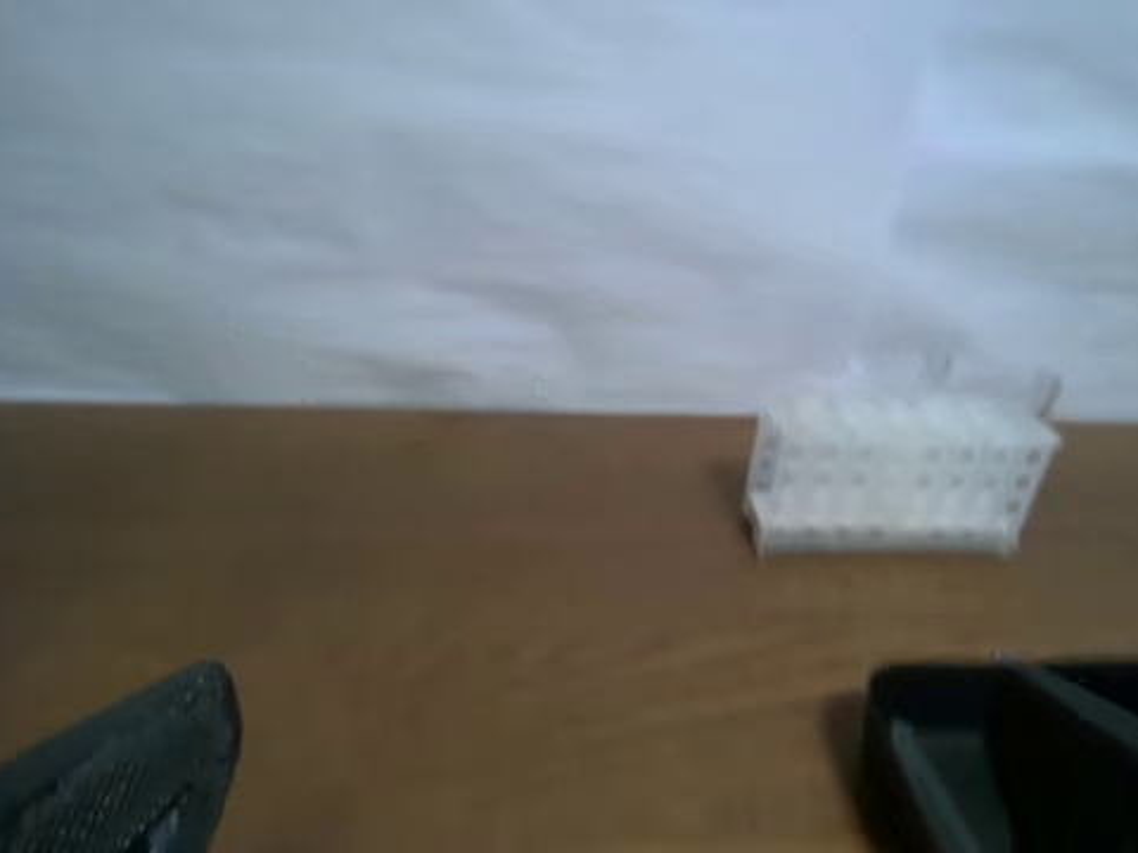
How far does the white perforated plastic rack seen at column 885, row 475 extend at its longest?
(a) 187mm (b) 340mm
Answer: (a)
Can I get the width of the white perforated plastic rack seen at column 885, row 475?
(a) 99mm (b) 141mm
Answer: (a)
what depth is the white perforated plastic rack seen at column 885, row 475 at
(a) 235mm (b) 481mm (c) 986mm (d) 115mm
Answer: (b)
